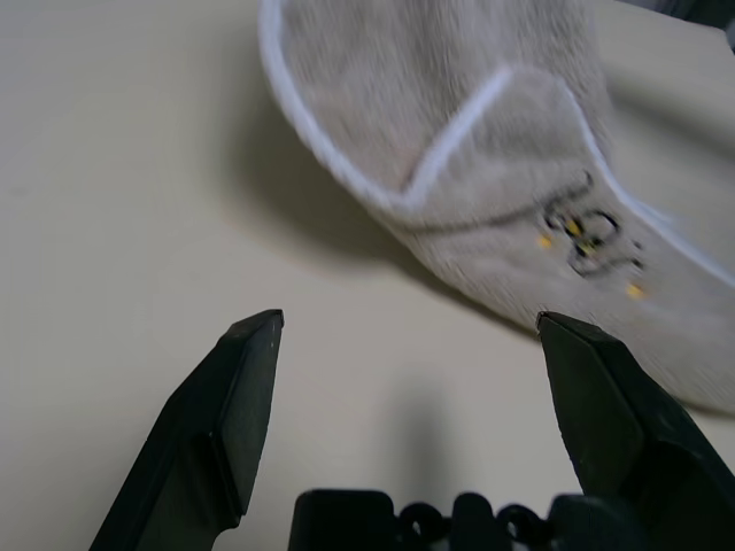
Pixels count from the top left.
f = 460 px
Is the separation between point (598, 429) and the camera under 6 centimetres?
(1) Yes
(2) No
(2) No
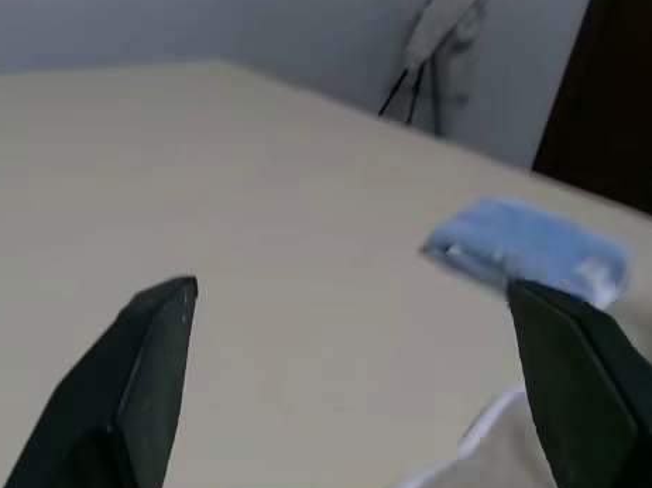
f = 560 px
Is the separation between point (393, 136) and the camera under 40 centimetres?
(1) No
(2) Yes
(1) No
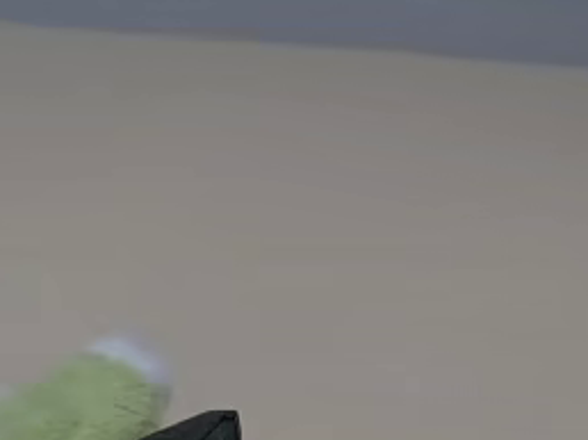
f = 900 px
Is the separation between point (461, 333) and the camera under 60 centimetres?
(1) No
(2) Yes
(2) Yes
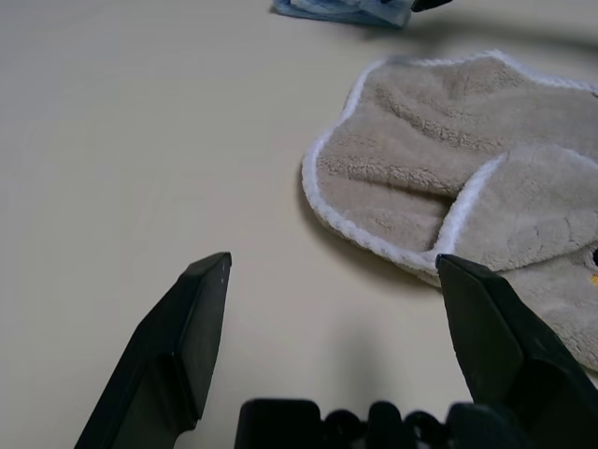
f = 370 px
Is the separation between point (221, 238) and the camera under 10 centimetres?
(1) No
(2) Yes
(1) No
